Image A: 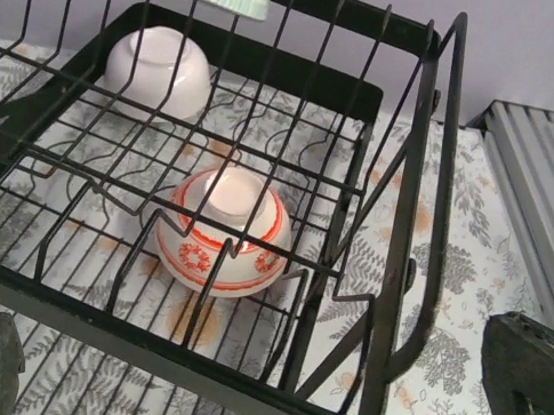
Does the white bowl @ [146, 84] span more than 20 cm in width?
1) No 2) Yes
1)
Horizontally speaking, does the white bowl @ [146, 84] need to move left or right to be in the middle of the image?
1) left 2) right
2)
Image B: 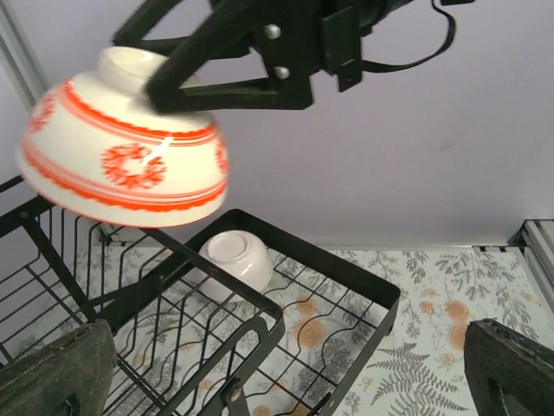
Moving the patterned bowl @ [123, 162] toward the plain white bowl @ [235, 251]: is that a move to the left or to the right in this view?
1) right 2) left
1)
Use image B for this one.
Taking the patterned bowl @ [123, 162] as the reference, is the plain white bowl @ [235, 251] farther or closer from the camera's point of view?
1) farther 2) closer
1)
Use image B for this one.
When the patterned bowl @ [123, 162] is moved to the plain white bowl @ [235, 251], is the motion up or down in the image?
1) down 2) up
1)
